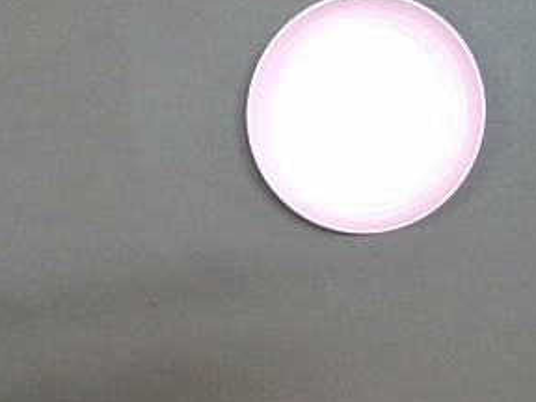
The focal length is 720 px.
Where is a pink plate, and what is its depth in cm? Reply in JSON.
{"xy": [367, 93], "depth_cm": 60.7}
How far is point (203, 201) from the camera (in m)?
0.63
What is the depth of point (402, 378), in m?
0.65
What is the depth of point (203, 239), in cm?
63.8
